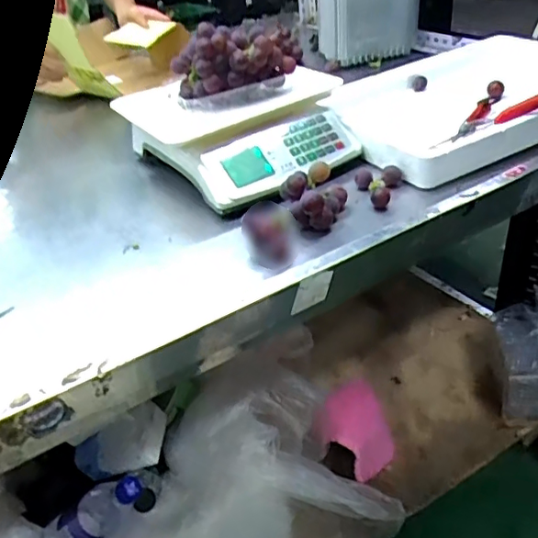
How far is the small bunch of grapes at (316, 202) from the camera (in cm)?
69.0
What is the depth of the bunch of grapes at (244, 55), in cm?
83.8
